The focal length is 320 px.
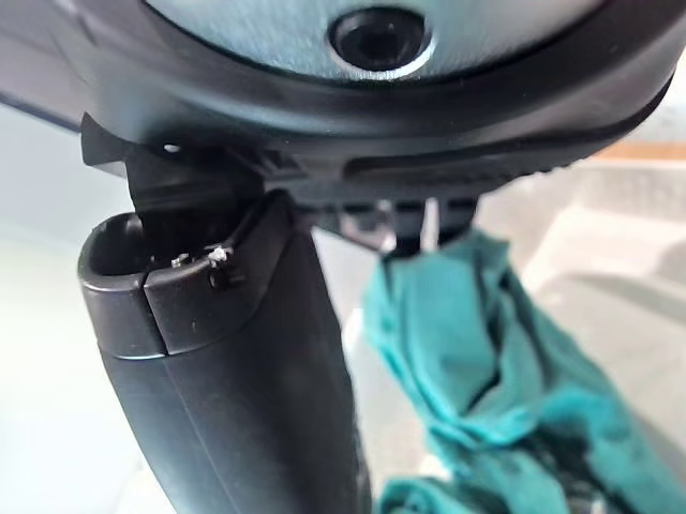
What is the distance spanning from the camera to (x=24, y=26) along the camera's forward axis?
44 millimetres

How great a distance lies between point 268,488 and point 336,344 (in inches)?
1.24

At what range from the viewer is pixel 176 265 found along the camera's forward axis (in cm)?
5.4

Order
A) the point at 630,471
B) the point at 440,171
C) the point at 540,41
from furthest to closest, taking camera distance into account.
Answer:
1. the point at 630,471
2. the point at 440,171
3. the point at 540,41

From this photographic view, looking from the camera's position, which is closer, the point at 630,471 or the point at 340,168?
the point at 340,168

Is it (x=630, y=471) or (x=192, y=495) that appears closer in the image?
(x=192, y=495)

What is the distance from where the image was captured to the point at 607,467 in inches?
5.89

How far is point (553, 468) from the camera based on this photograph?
5.98 inches

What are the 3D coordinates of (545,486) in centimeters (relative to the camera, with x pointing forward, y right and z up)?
(14.9, 9.0, -10.4)

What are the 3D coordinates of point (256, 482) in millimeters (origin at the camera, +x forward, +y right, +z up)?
(65, -19, -44)

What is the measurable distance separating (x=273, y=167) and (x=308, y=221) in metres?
0.015

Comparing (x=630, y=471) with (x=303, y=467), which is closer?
(x=303, y=467)

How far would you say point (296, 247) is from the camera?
6.7 cm

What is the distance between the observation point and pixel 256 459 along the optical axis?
6.3cm

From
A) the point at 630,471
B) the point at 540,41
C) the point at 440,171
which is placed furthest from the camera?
the point at 630,471

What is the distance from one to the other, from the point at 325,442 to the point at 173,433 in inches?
1.22

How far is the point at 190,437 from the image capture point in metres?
0.062

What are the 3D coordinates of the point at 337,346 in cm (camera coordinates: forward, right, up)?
(7.7, -0.3, -2.0)

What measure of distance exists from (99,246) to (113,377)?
26 millimetres

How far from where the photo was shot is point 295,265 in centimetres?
6.6

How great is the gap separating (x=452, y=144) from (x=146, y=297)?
57 mm

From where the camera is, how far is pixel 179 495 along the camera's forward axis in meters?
0.070

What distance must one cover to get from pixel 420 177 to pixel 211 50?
1.65 inches
